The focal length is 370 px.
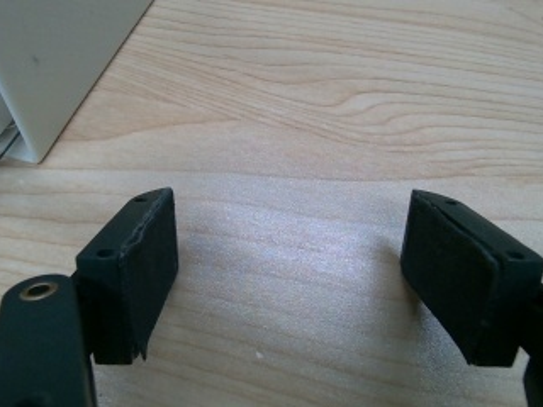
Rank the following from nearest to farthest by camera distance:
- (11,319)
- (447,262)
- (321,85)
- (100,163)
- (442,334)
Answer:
(11,319) → (447,262) → (442,334) → (100,163) → (321,85)

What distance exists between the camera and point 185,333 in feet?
0.314

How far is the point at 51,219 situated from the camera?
110 millimetres

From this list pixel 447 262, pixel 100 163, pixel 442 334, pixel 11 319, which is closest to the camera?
pixel 11 319

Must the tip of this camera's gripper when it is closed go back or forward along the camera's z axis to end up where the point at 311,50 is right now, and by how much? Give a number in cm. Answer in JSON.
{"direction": "forward", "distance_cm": 3.7}

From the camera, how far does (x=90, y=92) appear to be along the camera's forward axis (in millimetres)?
135

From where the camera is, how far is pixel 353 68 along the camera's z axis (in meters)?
0.145

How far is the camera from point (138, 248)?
6.9cm

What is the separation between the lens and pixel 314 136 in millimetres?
128

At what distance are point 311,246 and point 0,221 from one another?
94 mm

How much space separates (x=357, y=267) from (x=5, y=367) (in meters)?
0.084

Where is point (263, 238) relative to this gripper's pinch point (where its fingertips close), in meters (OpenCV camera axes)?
(-0.008, 0.004, -0.003)

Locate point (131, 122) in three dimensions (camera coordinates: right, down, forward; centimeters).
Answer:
(-5.0, -2.8, 12.9)

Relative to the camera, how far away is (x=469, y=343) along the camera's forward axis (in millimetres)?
70

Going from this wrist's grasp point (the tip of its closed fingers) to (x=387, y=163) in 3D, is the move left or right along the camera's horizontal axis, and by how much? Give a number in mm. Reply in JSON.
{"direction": "right", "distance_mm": 33}

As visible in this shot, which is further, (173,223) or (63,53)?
(63,53)

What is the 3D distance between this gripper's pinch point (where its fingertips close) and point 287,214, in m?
0.003

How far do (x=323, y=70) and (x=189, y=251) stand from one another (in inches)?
3.45

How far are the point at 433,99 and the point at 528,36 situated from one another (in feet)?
0.200

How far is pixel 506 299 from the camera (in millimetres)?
65

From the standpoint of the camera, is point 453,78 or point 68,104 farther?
point 453,78

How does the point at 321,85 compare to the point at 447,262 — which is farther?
the point at 321,85

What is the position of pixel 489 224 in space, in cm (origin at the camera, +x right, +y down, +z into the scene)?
(4.3, 0.4, 7.5)

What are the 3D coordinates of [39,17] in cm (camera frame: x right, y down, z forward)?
(-6.7, -5.4, 10.3)

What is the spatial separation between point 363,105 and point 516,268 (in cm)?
8.7

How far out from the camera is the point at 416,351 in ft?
0.315
